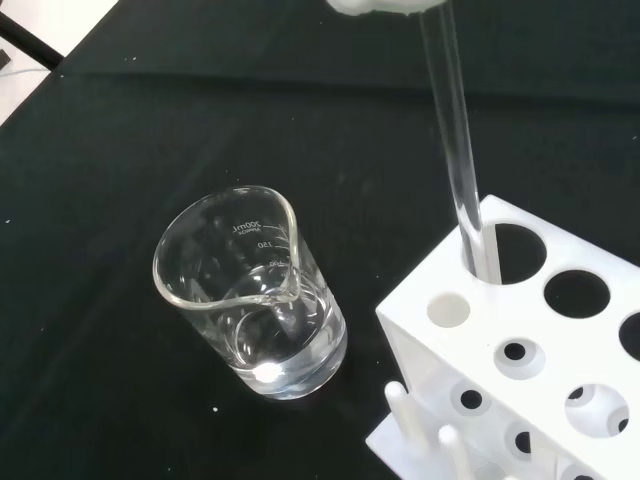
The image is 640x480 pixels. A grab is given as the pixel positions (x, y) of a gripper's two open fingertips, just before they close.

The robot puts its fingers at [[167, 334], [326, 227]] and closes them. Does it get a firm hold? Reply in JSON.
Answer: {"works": true}

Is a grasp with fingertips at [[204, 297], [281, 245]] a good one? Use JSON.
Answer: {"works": false, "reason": "too_narrow"}

